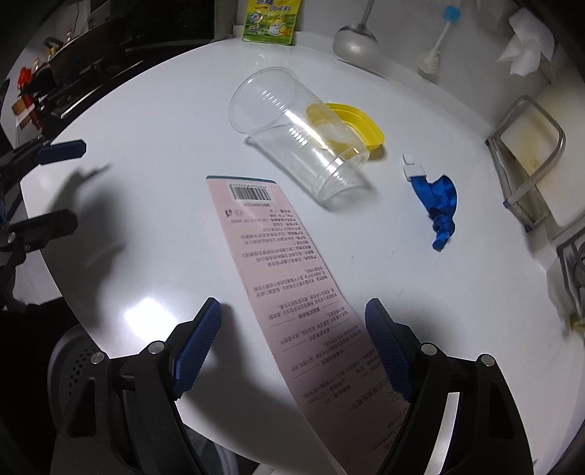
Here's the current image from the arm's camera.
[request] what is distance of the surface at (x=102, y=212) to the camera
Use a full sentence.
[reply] From the viewpoint of this photo, the surface at (x=102, y=212) is 13.4 cm away.
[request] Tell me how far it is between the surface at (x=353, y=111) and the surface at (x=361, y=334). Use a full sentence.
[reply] Between the surface at (x=353, y=111) and the surface at (x=361, y=334), the distance is 21.2 cm.
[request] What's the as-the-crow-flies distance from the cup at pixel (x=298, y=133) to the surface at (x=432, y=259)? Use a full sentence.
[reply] In the real scene, the cup at pixel (x=298, y=133) and the surface at (x=432, y=259) are separated by 13.9 cm, point to point.
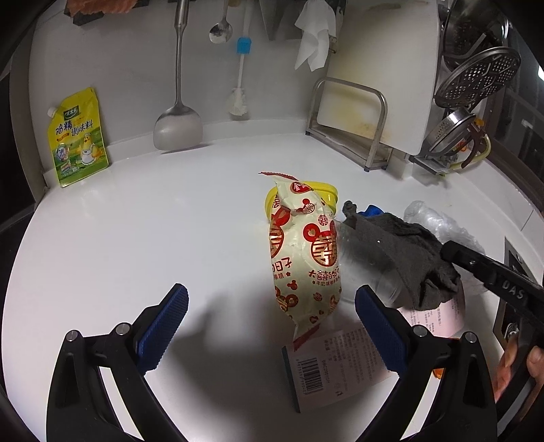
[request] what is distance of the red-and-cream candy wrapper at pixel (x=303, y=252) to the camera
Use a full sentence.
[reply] From the viewpoint of this photo, the red-and-cream candy wrapper at pixel (x=303, y=252) is 12.7 cm away.
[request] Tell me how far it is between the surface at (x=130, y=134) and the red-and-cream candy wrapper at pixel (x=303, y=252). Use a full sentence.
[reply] Between the surface at (x=130, y=134) and the red-and-cream candy wrapper at pixel (x=303, y=252), the distance is 40.8 cm.
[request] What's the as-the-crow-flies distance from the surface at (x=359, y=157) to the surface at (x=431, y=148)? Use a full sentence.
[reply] In the real scene, the surface at (x=359, y=157) and the surface at (x=431, y=148) are separated by 17.3 cm, point to point.
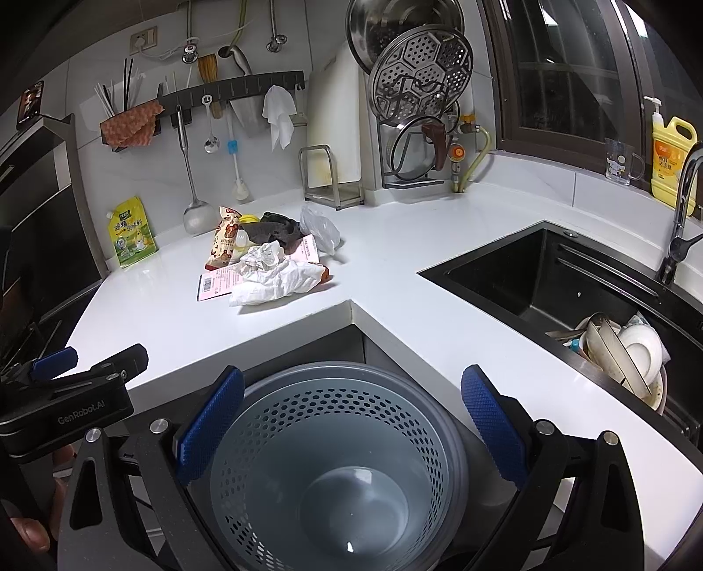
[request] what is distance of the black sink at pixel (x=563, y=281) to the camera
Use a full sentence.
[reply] From the viewpoint of this photo, the black sink at pixel (x=563, y=281) is 45.8 cm away.
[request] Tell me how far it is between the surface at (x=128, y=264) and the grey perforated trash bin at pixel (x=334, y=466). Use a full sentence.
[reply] Between the surface at (x=128, y=264) and the grey perforated trash bin at pixel (x=334, y=466), the distance is 72.1 cm.
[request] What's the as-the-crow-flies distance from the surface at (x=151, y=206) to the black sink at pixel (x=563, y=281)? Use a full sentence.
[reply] In the real scene, the surface at (x=151, y=206) and the black sink at pixel (x=563, y=281) are separated by 104.9 cm, point to point.
